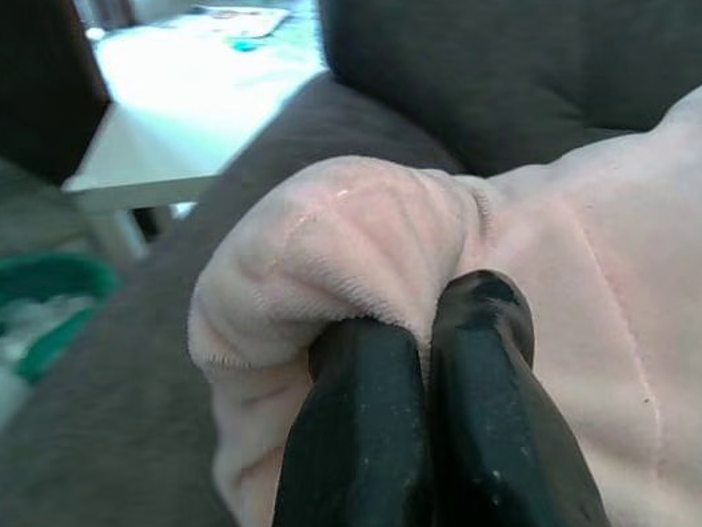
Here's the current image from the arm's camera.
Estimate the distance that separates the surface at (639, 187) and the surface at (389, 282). Just about 0.076 meters.
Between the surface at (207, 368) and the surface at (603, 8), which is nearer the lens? That's the surface at (207, 368).
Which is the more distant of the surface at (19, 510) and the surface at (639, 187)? the surface at (19, 510)
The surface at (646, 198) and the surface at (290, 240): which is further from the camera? My answer is the surface at (646, 198).
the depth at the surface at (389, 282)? Its depth is about 0.078 meters.
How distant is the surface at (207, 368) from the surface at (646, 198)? Estimated: 0.100 meters.
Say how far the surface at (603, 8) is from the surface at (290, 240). Roughly 0.560 meters in a straight line.
